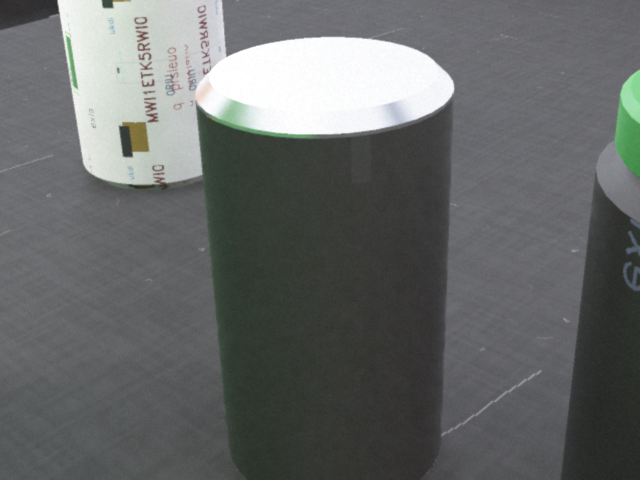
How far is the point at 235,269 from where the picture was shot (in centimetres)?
25.0

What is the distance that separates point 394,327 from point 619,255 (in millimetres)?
64

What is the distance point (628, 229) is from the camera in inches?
8.10

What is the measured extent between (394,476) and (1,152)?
0.335 m

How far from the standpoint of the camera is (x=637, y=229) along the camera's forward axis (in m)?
0.203

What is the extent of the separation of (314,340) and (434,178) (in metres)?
0.051

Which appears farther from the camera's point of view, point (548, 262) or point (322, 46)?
point (548, 262)

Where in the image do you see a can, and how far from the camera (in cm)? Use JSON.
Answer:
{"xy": [329, 255], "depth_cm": 23.6}

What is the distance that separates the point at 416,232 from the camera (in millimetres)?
243

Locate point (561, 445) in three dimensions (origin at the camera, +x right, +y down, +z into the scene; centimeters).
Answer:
(7.5, 6.4, 30.3)

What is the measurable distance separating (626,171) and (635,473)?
6.9 centimetres

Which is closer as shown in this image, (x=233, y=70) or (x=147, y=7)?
(x=233, y=70)

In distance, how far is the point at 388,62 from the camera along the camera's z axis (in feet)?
0.829

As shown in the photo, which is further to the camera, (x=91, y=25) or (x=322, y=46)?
(x=91, y=25)

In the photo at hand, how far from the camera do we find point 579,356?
241 mm

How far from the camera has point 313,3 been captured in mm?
778

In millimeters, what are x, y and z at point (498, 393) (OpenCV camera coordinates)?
(60, 51, 327)

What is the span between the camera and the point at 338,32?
0.705 m
